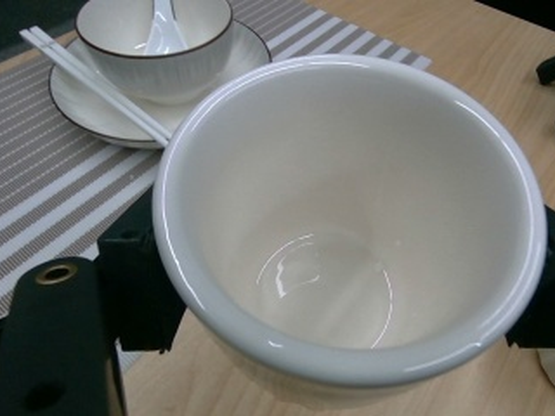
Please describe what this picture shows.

A gripper holds an empty white cup above a wooden table, with a bowl, a plate and chopsticks on a striped mat behind it.

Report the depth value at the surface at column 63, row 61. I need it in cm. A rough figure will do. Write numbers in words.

thirty-two centimetres

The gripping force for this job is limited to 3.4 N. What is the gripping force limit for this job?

3.4 N

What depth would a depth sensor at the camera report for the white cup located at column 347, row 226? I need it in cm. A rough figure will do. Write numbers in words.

thirteen centimetres

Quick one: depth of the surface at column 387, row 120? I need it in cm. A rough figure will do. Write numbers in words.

ten centimetres

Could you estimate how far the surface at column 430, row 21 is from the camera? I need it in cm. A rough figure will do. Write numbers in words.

forty-three centimetres

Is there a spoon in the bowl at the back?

Yes, a white spoon is resting in the bowl.

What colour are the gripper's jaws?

The gripper's jaws are black.

